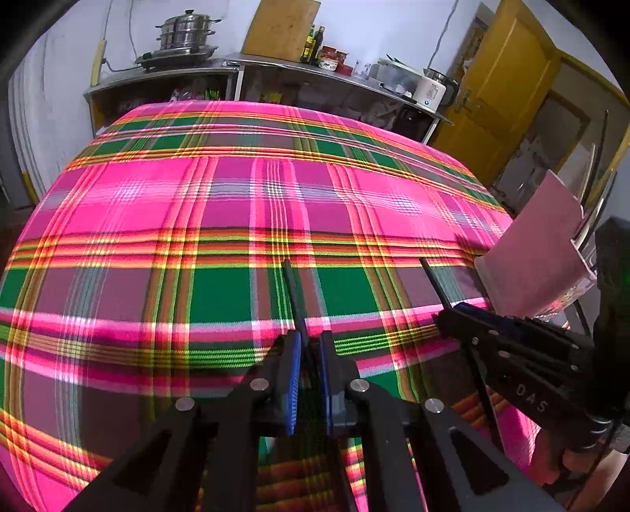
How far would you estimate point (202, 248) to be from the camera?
0.14 metres

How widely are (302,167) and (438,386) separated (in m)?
0.23

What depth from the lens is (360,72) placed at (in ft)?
3.37

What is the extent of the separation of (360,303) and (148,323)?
0.13 metres

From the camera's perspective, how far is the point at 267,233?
16.6 cm

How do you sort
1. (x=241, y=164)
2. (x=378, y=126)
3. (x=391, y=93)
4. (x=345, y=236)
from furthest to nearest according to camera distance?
(x=378, y=126), (x=391, y=93), (x=241, y=164), (x=345, y=236)

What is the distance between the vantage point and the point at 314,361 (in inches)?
4.90

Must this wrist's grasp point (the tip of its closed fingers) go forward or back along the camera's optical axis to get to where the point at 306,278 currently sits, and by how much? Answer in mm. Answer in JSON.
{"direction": "forward", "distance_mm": 24}

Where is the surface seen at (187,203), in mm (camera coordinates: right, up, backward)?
(-96, 55, -163)

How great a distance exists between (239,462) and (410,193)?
29.1cm

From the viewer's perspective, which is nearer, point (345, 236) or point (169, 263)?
point (169, 263)

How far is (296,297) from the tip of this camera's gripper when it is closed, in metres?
0.03

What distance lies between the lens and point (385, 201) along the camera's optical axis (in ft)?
0.76

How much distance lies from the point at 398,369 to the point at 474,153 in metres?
1.81

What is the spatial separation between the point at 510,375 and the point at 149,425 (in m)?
0.18

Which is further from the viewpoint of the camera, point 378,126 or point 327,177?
point 378,126

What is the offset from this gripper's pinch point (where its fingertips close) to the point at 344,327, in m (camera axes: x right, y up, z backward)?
(0.019, 0.004, -0.011)

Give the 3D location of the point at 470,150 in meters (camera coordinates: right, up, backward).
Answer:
(1.092, 0.864, -1.242)

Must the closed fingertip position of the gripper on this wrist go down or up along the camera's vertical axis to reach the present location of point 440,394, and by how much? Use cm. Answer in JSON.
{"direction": "down", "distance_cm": 4.3}

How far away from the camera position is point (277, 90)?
1.03 metres

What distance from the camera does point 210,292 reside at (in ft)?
0.43

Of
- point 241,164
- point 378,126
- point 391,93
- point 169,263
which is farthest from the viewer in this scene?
point 378,126

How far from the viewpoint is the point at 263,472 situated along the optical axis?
0.277 ft

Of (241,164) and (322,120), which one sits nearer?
(241,164)

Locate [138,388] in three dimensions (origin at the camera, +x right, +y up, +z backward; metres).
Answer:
(-0.087, -0.056, -0.088)

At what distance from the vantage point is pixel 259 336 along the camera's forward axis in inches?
4.90

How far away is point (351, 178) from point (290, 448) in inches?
9.57
